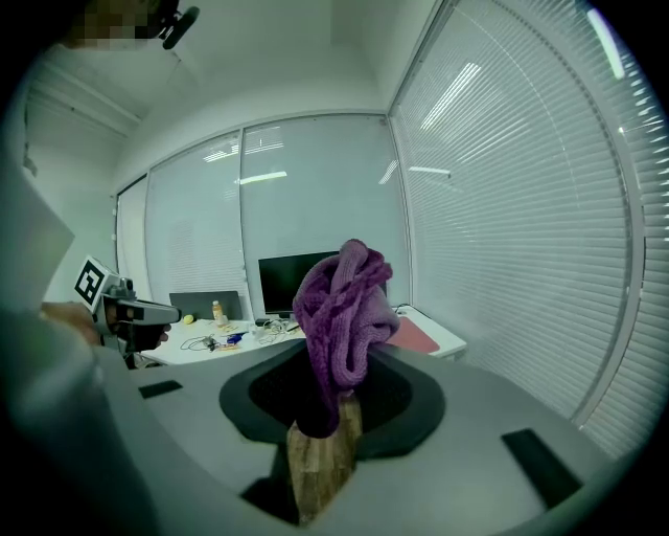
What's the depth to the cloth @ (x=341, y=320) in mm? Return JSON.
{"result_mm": 92}
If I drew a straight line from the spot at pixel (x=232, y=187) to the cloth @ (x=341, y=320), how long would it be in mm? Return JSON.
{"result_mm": 1438}
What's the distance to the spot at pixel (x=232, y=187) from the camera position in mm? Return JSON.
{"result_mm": 1063}
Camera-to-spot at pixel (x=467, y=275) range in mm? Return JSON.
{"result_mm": 633}
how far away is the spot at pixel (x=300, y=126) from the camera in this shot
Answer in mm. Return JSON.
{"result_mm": 1049}
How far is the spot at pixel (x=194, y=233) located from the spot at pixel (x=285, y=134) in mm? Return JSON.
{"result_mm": 1132}
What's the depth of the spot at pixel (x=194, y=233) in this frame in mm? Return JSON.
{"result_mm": 1073}
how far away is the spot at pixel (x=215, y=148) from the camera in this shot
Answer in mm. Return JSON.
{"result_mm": 1028}
